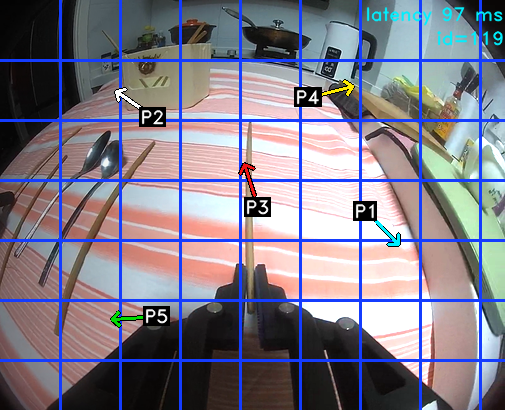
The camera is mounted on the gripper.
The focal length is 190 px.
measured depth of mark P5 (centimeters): 9
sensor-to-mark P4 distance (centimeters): 36
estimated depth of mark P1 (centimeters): 14
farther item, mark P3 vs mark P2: mark P2
